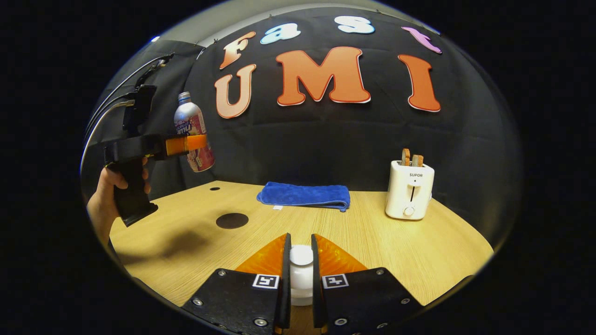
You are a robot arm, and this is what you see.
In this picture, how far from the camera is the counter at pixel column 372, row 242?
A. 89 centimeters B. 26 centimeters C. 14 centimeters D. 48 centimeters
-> B
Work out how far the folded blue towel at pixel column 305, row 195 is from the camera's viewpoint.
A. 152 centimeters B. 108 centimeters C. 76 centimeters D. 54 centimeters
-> D
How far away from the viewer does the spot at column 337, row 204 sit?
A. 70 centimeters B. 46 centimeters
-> B
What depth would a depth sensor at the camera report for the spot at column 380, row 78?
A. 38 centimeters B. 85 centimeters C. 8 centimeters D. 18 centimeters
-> A
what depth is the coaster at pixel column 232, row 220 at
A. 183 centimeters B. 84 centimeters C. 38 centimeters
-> C
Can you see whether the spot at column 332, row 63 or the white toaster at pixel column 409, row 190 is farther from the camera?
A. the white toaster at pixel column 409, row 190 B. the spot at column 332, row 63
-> B
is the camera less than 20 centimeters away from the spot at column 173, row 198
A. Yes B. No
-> B
